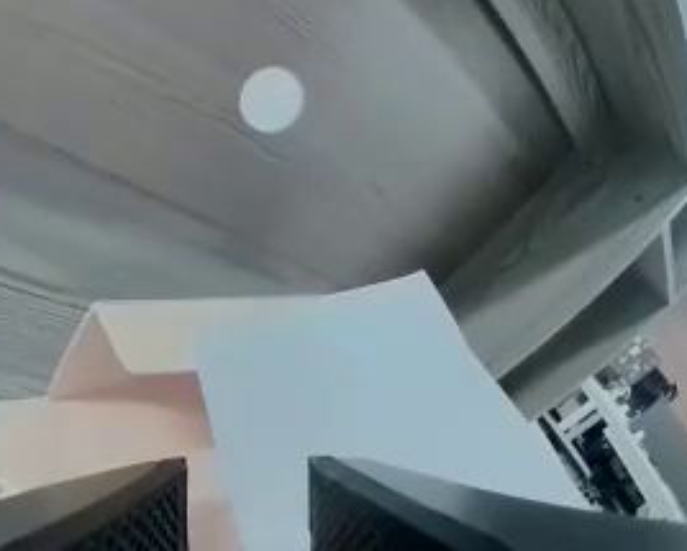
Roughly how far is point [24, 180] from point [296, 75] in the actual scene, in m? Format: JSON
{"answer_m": 0.196}
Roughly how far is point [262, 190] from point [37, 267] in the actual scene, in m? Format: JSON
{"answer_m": 0.194}
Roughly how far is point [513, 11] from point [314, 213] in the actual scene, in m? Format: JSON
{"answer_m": 0.236}
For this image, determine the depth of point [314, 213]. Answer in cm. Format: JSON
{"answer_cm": 34.4}
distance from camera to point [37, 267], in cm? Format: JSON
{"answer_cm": 14.4}
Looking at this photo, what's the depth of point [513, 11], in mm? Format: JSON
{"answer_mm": 270}
